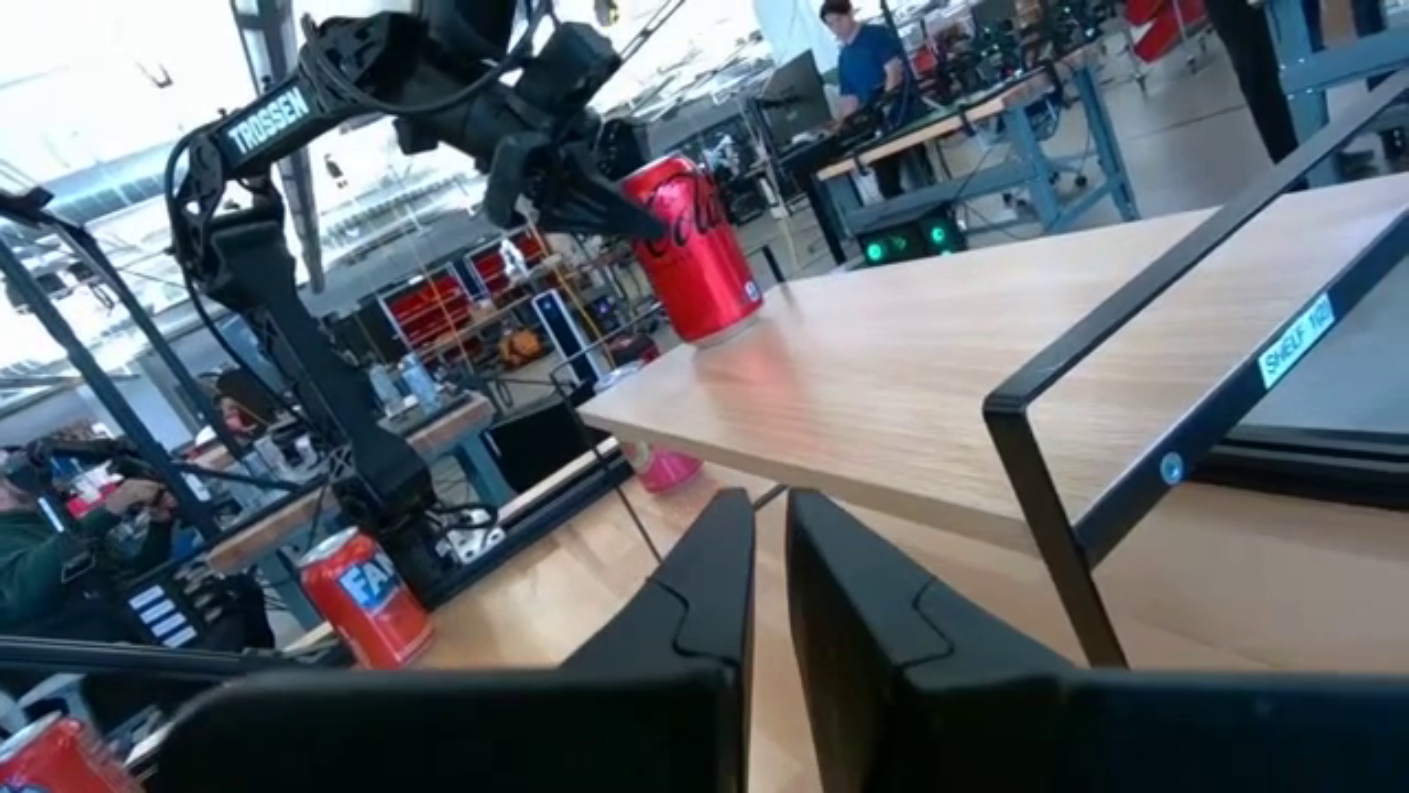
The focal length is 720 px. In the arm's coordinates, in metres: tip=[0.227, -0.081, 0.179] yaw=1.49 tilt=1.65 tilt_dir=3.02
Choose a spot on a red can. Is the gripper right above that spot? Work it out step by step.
Red can: at (701, 254)
Where the gripper would land: (900, 762)
Gap right in the picture ≈ -0.007 m
Gap up in the picture ≈ 0.381 m
Picture right, in the arm's axes = (cos(yaw), sin(yaw)) = (cos(1.49), sin(1.49)) = (0.081, 0.997)
Picture up, in the arm's axes = (-sin(yaw), cos(yaw)) = (-0.997, 0.081)
Move = gap right · picture right + gap up · picture up = -0.007 · (0.081, 0.997) + 0.381 · (-0.997, 0.081) = (-0.380, 0.024) m
Goal = tip + move = (0.227, -0.081) + (-0.380, 0.024) = (-0.153, -0.057) m
Length of the move = √((-0.380)² + 0.024²) = 0.381 m
Lined up (within 0.02 m)? 0.381 ≥ 0.02, so no
